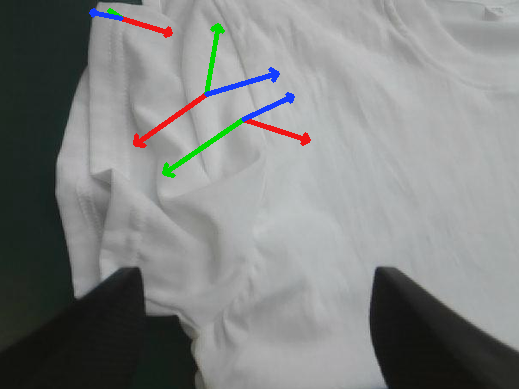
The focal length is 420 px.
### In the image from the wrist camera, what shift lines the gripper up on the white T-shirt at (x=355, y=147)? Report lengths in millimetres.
right: 58 millimeters; up: 4 millimeters

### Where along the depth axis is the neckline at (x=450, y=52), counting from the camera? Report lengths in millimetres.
approx. 276 millimeters

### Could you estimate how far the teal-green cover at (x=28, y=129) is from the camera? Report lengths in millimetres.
approx. 227 millimeters

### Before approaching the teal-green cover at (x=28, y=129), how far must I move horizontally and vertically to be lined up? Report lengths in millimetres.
left: 121 millimeters; up: 19 millimeters

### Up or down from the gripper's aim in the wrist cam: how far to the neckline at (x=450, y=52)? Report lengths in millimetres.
up: 54 millimeters

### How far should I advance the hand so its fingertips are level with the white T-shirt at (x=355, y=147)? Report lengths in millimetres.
approx. 144 millimeters

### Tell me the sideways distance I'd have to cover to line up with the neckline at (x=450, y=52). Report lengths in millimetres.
right: 124 millimeters

